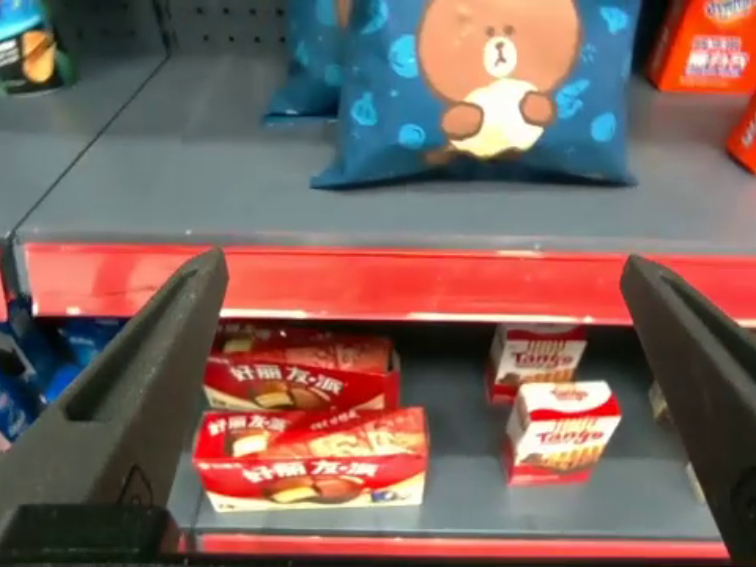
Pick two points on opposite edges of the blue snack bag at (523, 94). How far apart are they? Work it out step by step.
Real size ≈ 16.4 cm
Edge pixels: (340, 94), (626, 94)
Size in the image = 626 - 340 = 286 px
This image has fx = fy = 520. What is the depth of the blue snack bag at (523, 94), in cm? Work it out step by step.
Distance from the camera = focal length · real size / size in the image = 520 · 16.4 / 286 = 29.8 cm
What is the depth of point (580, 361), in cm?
73.6
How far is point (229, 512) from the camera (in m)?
0.585
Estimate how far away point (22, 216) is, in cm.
30.7
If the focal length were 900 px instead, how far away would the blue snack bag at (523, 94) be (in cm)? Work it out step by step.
Distance from the camera = focal length · real size / size in the image = 900 · 16.4 / 286 = 51.6 cm
